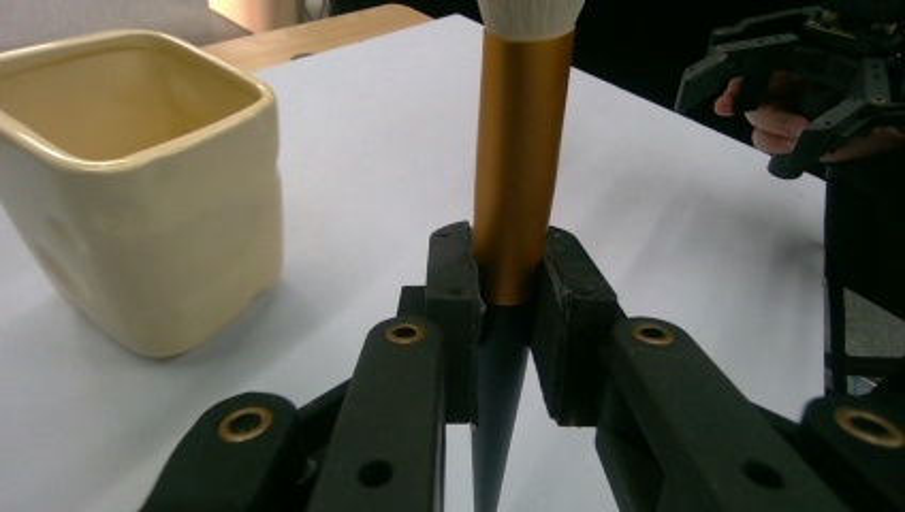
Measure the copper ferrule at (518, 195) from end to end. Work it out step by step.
True size: about 4.8 cm
Edges: (512, 304), (528, 40)
Apparent size = sqrt((528 - 512)^2 + (304 - 40)^2) = 264 px
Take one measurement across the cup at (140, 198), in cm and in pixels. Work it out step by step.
True size: about 13.7 cm
Edges: (140, 30), (140, 353)
Apparent size = 353 - 30 = 323 px
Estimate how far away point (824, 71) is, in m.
0.282
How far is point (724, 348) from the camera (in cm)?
29.8
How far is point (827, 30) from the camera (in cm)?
27.2
